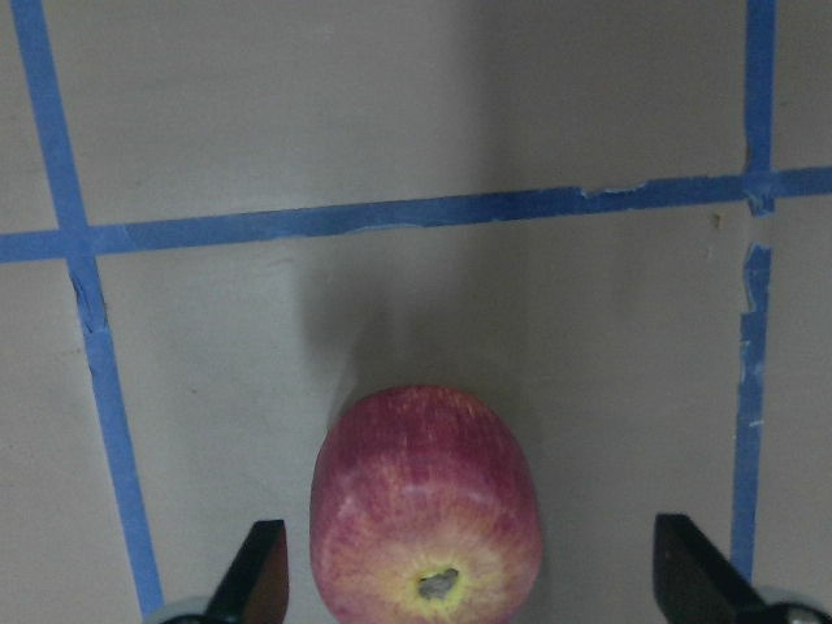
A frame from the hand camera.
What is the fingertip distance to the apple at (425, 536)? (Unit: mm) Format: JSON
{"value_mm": 12}
